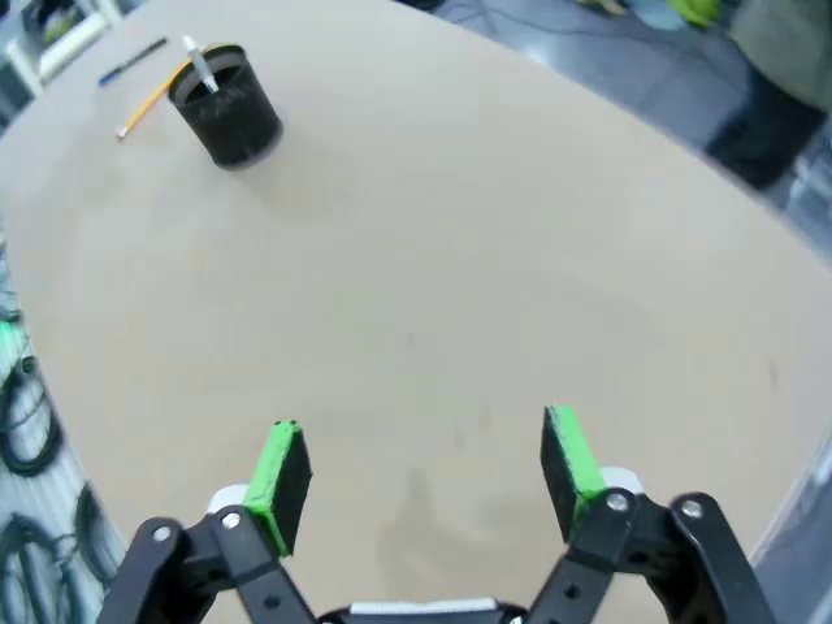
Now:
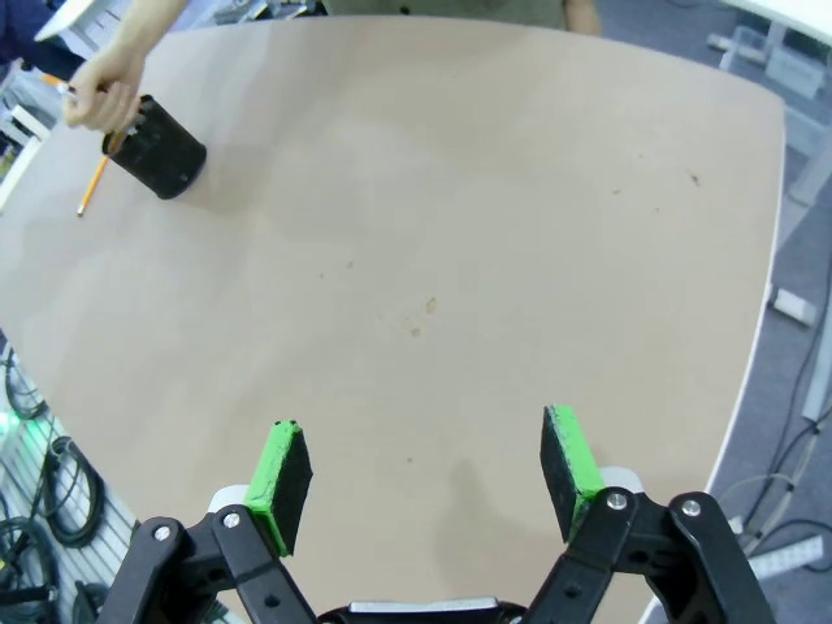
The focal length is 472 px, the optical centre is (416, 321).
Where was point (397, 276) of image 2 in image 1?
[460, 373]
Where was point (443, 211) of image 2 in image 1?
[530, 319]
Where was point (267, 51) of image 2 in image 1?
[379, 36]
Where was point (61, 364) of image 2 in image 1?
[56, 302]
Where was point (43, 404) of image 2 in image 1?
[21, 313]
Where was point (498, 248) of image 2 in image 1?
[573, 384]
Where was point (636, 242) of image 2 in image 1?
[702, 424]
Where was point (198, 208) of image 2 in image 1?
[255, 193]
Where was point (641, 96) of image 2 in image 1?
[756, 264]
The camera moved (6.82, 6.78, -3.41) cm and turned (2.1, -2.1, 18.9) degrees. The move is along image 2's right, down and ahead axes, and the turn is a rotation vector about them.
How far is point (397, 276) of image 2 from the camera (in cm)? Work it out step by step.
Same point in image 1: (460, 373)
Lens distortion: small
With the camera's turn undone = (460, 373) rotated by (-2.1, 2.1, -18.9) degrees = (495, 370)
Parallax in x = 495 - 397 = 98 px
Pixels from centre = 495 - 416 = 79 px
Depth = (focal length * move right - pixels from centre * move ahead) / parallax = (472 * 6.82 - 79 * (-3.41)) / 98 = (3219.04 - (-269.39)) / 98 = 3488.43 / 98 = 35.6 cm
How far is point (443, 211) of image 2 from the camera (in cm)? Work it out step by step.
Same point in image 1: (530, 319)
Lens distortion: small
With the camera's turn undone = (530, 319) rotated by (-2.1, 2.1, -18.9) degrees = (544, 296)
Parallax in x = 544 - 443 = 101 px
Pixels from centre = 544 - 416 = 128 px
Depth = (focal length * move right - pixels from centre * move ahead) / parallax = (472 * 6.82 - 128 * (-3.41)) / 101 = (3219.04 - (-436.48)) / 101 = 3655.52 / 101 = 36.2 cm
